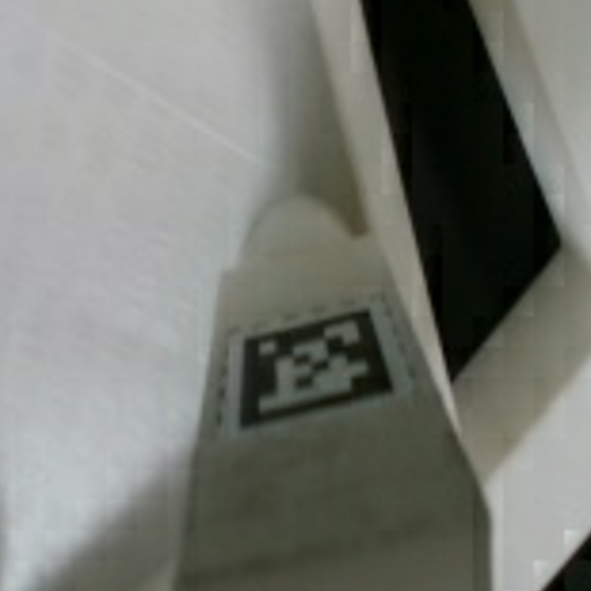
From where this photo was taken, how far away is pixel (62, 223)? 5.6 in
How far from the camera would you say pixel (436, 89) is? 5.4 in
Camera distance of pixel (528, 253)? 5.7 in
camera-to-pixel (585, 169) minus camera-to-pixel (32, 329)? -1.1 in
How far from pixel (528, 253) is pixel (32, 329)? 4.7 in
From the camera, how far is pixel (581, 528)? 5.1 in
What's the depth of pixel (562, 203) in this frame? 5.2 in
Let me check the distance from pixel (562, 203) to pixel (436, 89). 1.2 in
